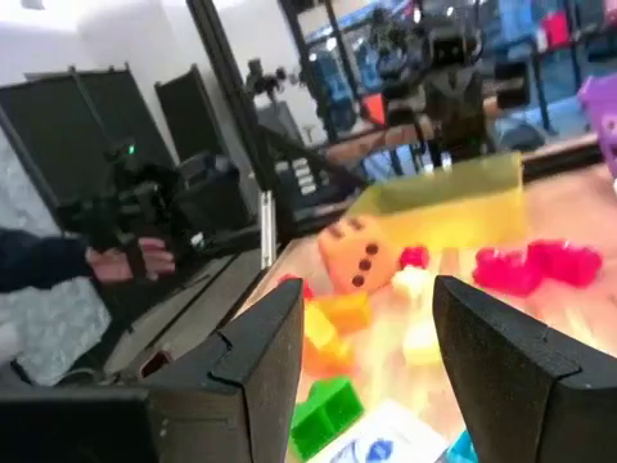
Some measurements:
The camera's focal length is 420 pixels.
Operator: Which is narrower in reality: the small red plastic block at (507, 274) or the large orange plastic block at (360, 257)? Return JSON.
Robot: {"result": "small red plastic block"}
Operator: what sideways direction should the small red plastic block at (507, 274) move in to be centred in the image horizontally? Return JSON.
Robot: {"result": "left"}
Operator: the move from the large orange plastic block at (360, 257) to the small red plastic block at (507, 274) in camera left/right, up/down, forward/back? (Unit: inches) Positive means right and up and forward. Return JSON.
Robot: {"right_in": 5.6, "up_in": -0.4, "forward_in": -3.5}
